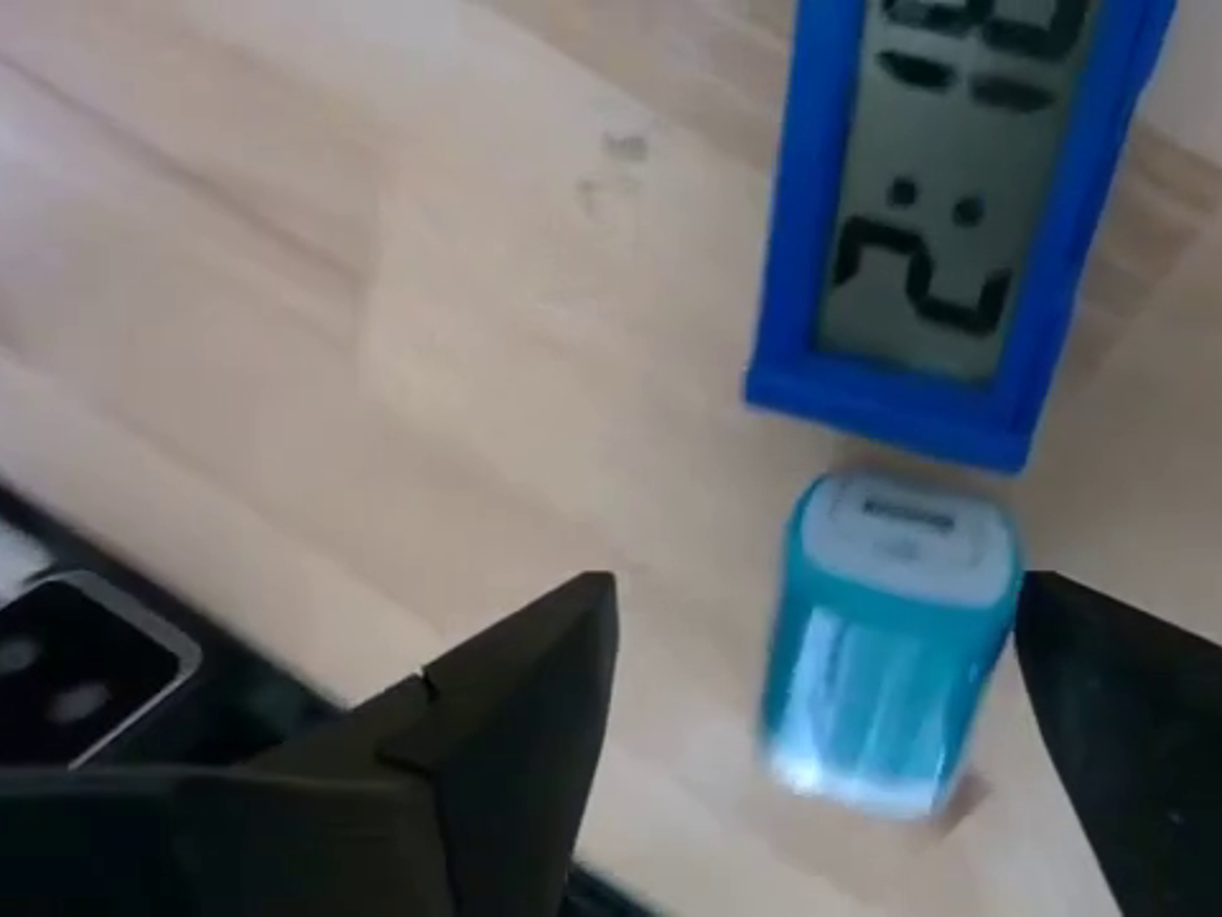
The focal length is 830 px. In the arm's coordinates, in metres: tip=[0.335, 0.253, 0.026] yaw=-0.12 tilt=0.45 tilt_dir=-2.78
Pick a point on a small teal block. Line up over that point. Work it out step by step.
Small teal block: pixel (897, 645)
Going straight down, the gripper lands at: (816, 602)
Error right in the image ≈ 0.013 m
Error up in the image ≈ 0.003 m
Image right, in the arm's axes = (cos(yaw), sin(yaw)) = (cos(-0.12), sin(-0.12)) = (0.993, -0.120)
Image up, in the arm's axes = (-sin(yaw), cos(yaw)) = (0.120, 0.993)
Move = error right * image right + error up * image up = 0.013 * (0.993, -0.120) + 0.003 * (0.120, 0.993) = (0.013, 0.001) m
New position = tip + move = (0.335, 0.253) + (0.013, 0.001) = (0.348, 0.254) m
Distance to move = sqrt(0.013^2 + 0.001^2) = 0.013 m
Already lined up (within 0.02 m)? 0.013 < 0.02, so yes
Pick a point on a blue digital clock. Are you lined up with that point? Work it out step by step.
Blue digital clock: pixel (961, 189)
Going straight down, the gripper lands at: (816, 602)
Error right in the image ≈ 0.010 m
Error up in the image ≈ 0.053 m
Image right, in the arm's axes = (cos(yaw), sin(yaw)) = (cos(-0.12), sin(-0.12)) = (0.993, -0.120)
Image up, in the arm's axes = (-sin(yaw), cos(yaw)) = (0.120, 0.993)
Move = error right * image right + error up * image up = 0.010 * (0.993, -0.120) + 0.053 * (0.120, 0.993) = (0.016, 0.051) m
New position = tip + move = (0.335, 0.253) + (0.016, 0.051) = (0.351, 0.304) m
Distance to move = sqrt(0.016^2 + 0.051^2) = 0.053 m
Lined up (within 0.02 m)? 0.053 >= 0.02, so no
